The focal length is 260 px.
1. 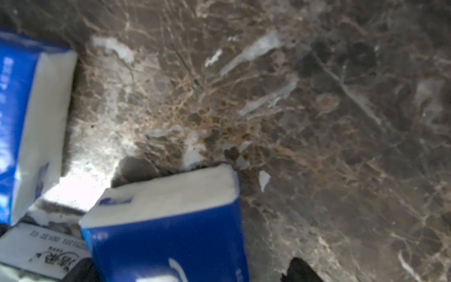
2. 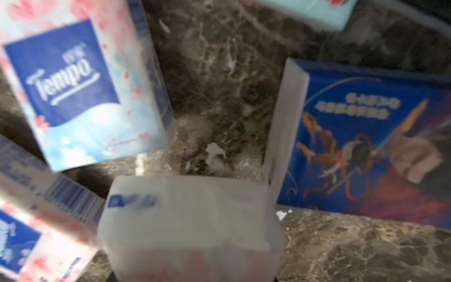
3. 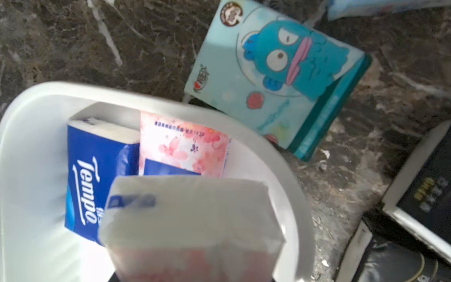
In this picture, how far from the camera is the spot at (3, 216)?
The camera is 0.133 m from the spot at (3, 216).

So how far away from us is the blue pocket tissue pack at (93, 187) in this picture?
0.152 m from the camera.

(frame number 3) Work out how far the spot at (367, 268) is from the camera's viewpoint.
Looks like 0.149 m.

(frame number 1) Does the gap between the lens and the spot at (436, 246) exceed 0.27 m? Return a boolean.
false

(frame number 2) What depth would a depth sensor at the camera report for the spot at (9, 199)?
About 0.102 m.

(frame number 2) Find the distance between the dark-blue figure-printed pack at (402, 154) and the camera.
It's roughly 0.102 m from the lens.

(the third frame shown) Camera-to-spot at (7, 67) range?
Depth: 0.190 m.

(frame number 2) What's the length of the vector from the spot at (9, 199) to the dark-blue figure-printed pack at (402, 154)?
That's roughly 0.155 m.

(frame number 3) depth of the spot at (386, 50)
Around 0.141 m.

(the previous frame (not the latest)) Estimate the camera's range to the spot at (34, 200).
Around 0.108 m.

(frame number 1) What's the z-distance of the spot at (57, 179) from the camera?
Depth: 0.098 m.

